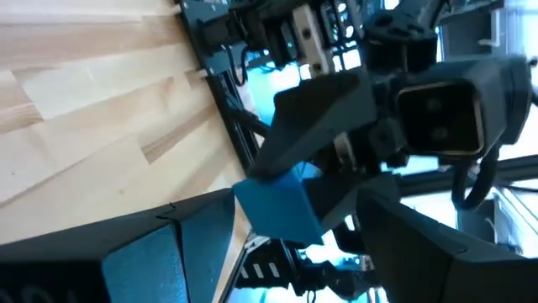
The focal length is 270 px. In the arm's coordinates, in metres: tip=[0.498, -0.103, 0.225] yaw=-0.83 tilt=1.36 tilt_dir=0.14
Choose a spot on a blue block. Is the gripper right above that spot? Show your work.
Blue block: at (277, 206)
Spot straight below the gripper: (296, 201)
Error right in the image ≈ 0.005 m (measured in the arm's xy plane; from this camera angle, the point appears left of the landing spot)
Error up in the image ≈ 0.001 m
Image right, in the arm's axes = (cos(yaw), sin(yaw)) = (cos(-0.83), sin(-0.83)) = (0.675, -0.738)
Image up, in the arm's axes = (-sin(yaw), cos(yaw)) = (0.738, 0.675)
Move = error right · image right + error up · image up = 0.005 · (0.675, -0.738) + 0.001 · (0.738, 0.675) = (0.004, -0.003) m
New position = tip + move = (0.498, -0.103) + (0.004, -0.003) = (0.502, -0.106) m
Length of the move = √(0.004² + (-0.003)²) = 0.005 m
Lined up (within 0.02 m)? 0.005 < 0.02, so yes
